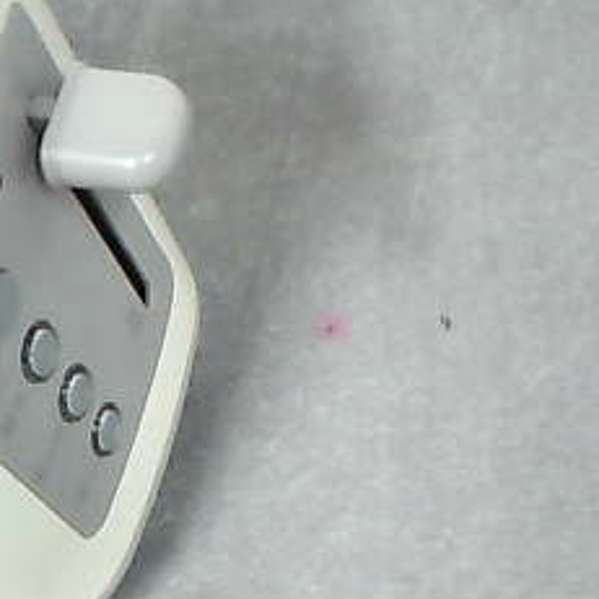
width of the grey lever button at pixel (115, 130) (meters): 0.03
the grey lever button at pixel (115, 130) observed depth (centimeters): 25
